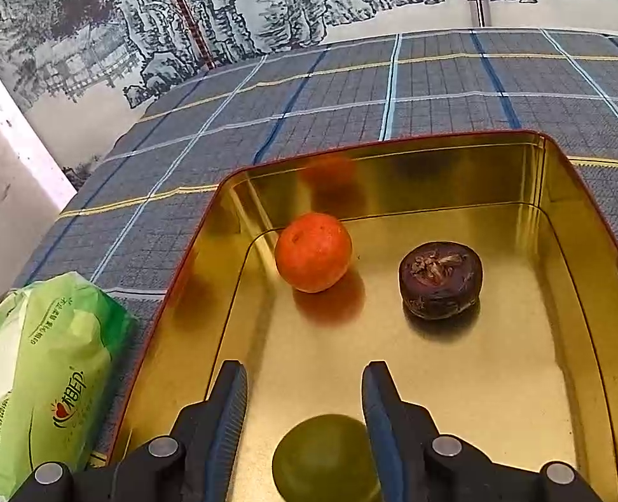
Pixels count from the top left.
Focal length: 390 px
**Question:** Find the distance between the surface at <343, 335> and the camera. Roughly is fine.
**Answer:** 18 cm

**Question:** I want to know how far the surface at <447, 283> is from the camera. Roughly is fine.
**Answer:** 16 cm

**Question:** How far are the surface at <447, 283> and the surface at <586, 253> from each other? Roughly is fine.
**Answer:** 6 cm

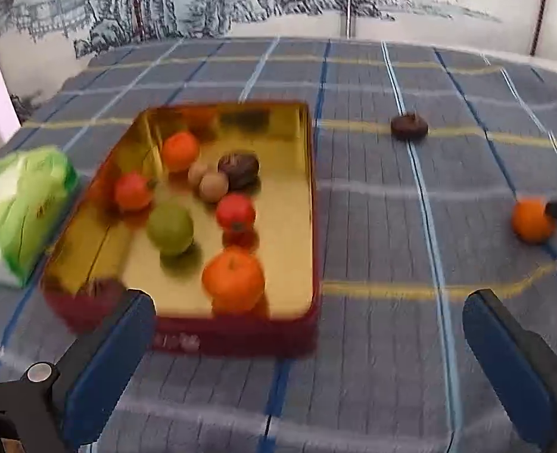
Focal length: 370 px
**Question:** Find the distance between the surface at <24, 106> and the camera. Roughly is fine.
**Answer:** 86 cm

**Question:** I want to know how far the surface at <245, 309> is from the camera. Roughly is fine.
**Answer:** 23 cm

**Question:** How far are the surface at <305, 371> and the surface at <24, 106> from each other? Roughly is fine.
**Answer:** 110 cm

